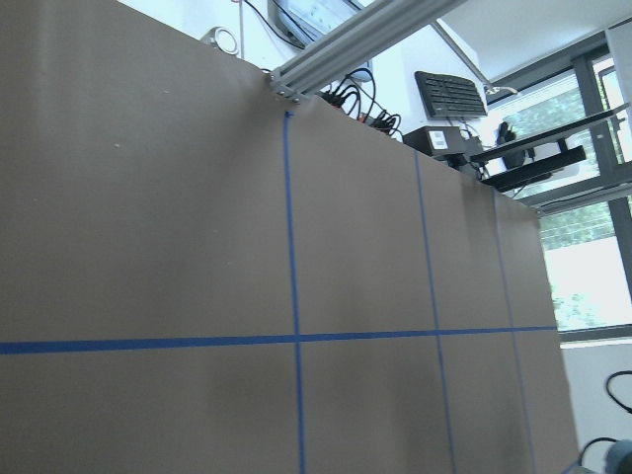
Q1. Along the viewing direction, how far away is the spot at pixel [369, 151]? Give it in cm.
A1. Approx. 86.3 cm.

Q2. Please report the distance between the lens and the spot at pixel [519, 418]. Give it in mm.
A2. Approx. 1104 mm.

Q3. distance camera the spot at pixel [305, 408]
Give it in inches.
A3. Approx. 23.8 in.

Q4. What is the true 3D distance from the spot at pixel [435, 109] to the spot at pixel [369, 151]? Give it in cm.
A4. Approx. 56.6 cm.

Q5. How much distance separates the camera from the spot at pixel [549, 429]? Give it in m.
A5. Approx. 1.230 m.

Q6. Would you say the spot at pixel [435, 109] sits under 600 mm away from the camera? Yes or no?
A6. No.

